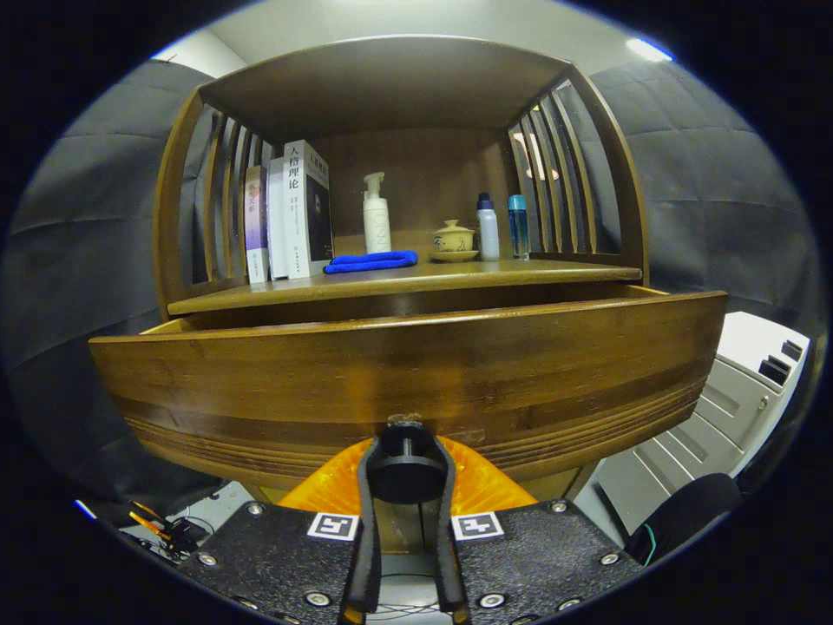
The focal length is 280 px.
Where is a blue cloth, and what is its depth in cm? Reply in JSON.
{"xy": [370, 261], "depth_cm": 43.3}
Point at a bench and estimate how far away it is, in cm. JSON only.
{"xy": [407, 282], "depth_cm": 24.0}
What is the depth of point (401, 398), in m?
0.13
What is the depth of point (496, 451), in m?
0.14
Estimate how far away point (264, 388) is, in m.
0.13
